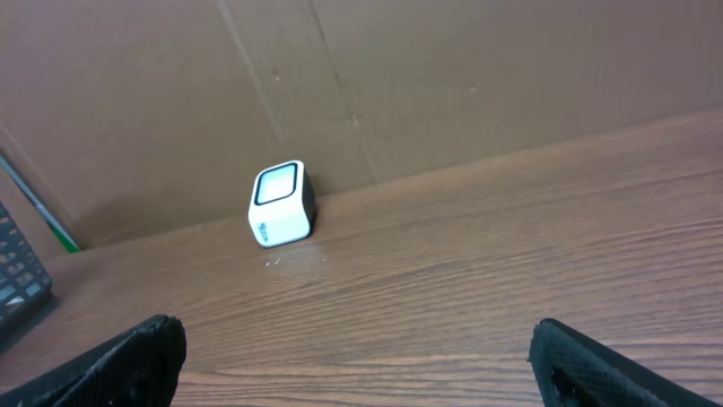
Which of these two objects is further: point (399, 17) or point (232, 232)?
point (232, 232)

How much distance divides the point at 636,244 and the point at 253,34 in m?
0.567

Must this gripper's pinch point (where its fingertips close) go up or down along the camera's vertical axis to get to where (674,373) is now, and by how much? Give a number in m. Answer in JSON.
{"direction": "down", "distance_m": 0.073}

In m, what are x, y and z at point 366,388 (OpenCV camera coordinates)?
(0.007, 0.150, 0.294)

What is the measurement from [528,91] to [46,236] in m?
1.137

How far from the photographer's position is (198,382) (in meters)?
0.364

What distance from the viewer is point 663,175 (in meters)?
0.402

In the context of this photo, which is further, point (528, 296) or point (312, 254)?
point (312, 254)

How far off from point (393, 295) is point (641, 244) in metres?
0.232

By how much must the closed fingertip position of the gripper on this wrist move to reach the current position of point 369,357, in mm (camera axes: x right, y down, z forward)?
(10, 102, 226)

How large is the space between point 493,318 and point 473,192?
23.0 centimetres

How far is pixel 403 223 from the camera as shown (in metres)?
0.498

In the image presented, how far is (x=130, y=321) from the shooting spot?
515mm

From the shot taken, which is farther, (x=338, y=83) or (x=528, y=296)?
(x=338, y=83)

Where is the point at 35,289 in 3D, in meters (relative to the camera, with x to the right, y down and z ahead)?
(-0.552, 0.150, 0.620)

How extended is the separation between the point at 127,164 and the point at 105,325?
360 millimetres

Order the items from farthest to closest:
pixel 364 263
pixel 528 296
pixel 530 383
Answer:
pixel 364 263 → pixel 528 296 → pixel 530 383

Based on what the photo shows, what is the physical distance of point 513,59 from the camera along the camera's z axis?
516 mm

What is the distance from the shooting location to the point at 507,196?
18.54 inches

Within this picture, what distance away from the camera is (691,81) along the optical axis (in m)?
0.488

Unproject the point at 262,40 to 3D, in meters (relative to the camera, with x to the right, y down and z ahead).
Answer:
(-0.150, -0.253, 0.571)

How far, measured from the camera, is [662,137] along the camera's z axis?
470 millimetres

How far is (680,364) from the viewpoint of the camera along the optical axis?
23.3cm

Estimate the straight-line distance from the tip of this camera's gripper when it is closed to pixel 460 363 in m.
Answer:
0.226

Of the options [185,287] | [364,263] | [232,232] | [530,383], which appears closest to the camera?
[530,383]

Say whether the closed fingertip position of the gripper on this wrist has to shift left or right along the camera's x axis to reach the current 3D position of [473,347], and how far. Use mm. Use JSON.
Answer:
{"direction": "right", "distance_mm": 93}

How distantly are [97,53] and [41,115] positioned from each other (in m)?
0.223
